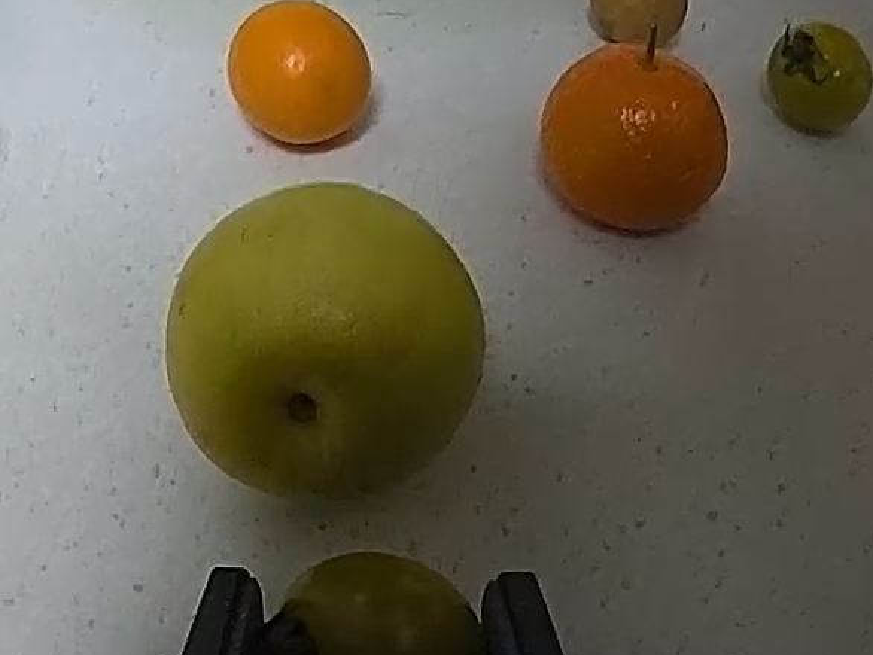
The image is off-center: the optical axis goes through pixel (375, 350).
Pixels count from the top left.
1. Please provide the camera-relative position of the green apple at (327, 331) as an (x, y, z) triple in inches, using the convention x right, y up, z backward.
(-0.2, 0.2, -4.9)
